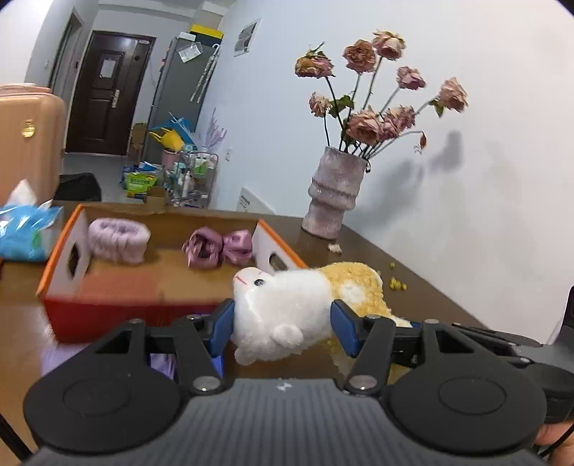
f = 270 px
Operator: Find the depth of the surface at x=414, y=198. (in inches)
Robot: 28.6in or so.
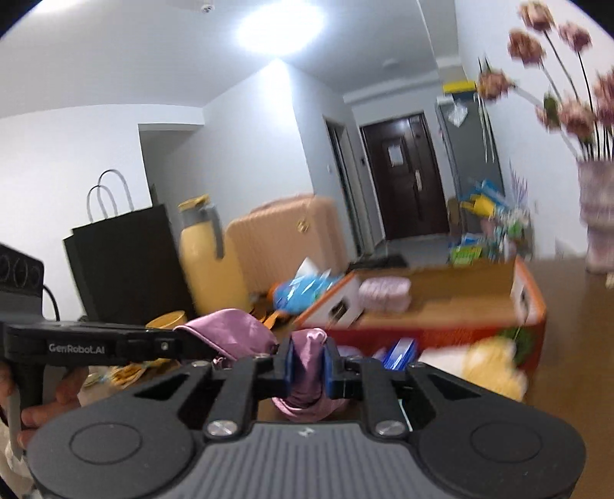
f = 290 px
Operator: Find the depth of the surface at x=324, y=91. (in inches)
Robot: 139.1in or so.
